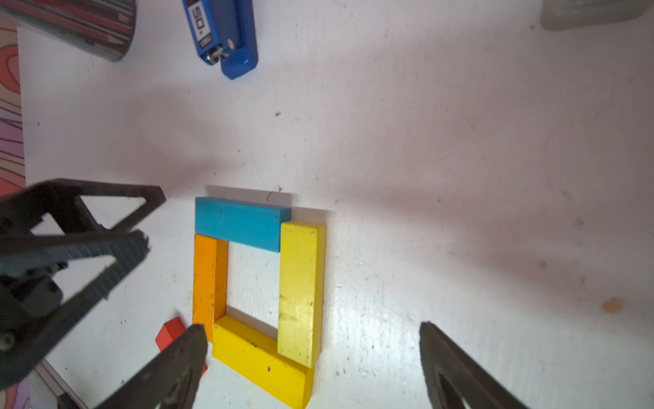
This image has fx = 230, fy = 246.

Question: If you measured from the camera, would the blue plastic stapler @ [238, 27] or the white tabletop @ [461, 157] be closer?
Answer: The white tabletop is nearer the lens.

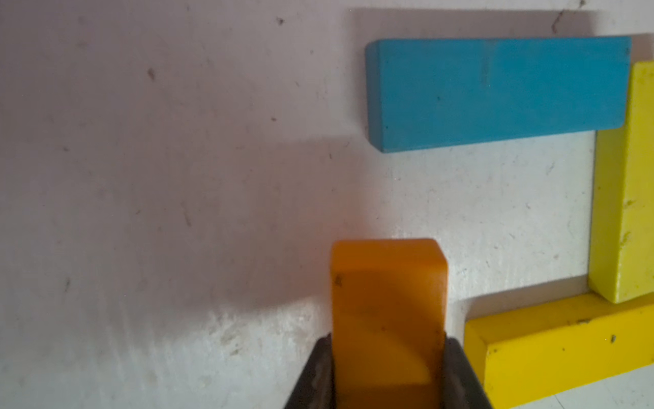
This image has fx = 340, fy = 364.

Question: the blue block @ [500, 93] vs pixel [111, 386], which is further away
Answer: My answer is pixel [111, 386].

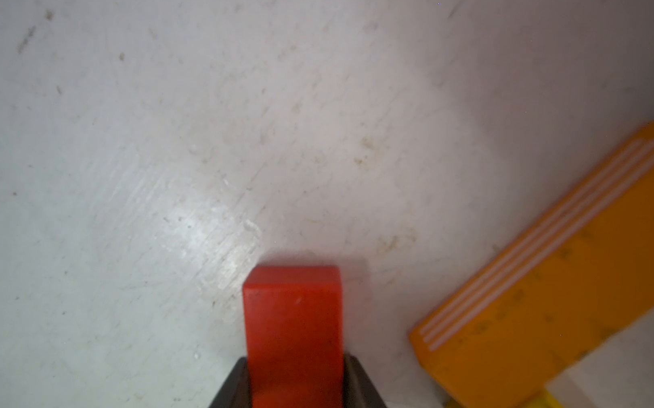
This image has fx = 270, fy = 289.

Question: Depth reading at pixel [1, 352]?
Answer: 3.7 inches from the camera.

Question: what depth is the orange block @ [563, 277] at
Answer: That's 3.0 inches.

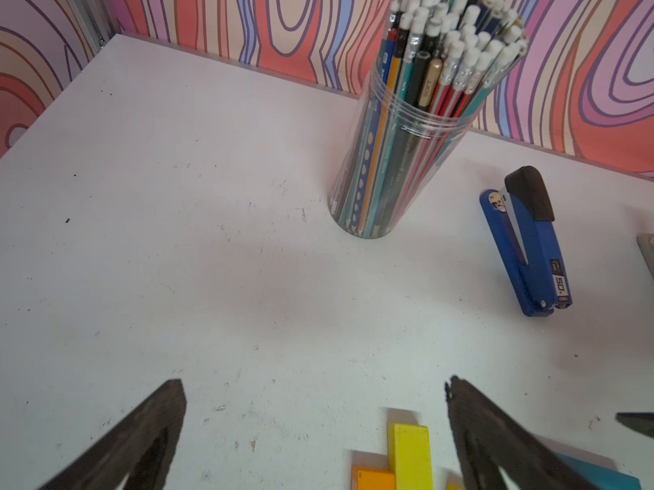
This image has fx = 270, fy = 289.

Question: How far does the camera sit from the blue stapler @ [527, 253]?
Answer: 11.9 inches or so.

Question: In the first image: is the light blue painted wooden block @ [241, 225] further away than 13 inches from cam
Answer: No

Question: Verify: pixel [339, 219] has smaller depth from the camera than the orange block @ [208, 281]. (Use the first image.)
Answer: Yes

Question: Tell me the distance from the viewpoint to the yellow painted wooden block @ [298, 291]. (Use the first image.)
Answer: 6.4 inches, roughly.

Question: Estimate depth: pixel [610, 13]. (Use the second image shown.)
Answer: I'd say 4.0 inches.

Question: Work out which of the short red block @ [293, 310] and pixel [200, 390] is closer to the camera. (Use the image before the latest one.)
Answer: The short red block @ [293, 310], I think.

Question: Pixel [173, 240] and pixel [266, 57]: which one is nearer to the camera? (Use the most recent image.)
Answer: Closer: pixel [173, 240]

